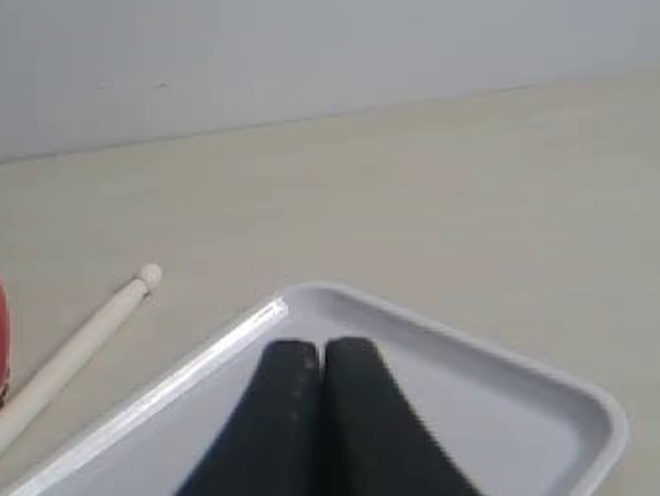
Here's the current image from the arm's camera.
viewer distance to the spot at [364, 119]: 678mm
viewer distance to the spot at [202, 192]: 619mm
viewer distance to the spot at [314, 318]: 488mm
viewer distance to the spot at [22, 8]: 628mm
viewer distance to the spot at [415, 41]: 656mm
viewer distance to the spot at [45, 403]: 464mm
